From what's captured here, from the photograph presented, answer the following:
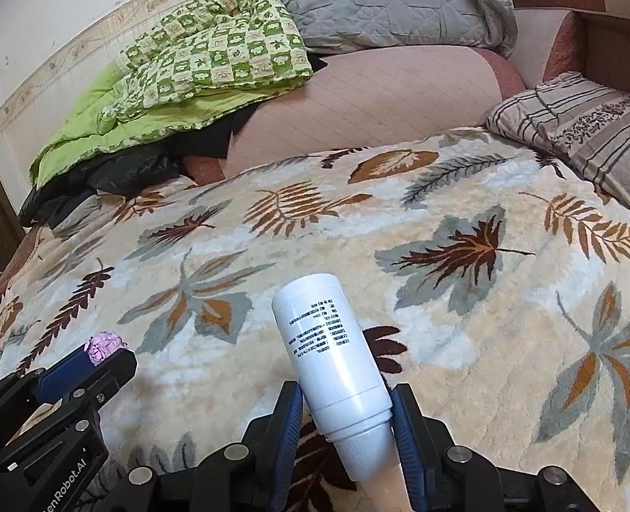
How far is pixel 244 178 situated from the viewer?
1.847ft

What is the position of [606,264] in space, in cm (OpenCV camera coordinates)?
(26.9, -0.5, 21.3)

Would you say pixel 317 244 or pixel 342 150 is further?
pixel 342 150

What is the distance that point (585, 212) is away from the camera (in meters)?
0.284

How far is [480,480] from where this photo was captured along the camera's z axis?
5.2cm

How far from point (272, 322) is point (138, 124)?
0.570 m

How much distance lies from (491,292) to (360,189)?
239 millimetres

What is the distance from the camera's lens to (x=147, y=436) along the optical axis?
6.95 inches

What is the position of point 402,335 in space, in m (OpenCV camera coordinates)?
(0.061, 0.054, 0.214)

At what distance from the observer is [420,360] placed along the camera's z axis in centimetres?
19.2

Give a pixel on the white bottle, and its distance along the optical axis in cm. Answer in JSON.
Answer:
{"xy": [334, 354], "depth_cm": 10.8}

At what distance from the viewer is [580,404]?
0.129 m

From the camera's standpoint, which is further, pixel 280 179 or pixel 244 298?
pixel 280 179

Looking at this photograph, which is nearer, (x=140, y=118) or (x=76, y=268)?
(x=76, y=268)

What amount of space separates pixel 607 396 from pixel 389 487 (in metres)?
0.157

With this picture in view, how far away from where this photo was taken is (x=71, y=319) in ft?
1.063

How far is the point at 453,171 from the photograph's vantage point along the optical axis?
0.423 metres

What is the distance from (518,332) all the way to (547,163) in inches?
14.49
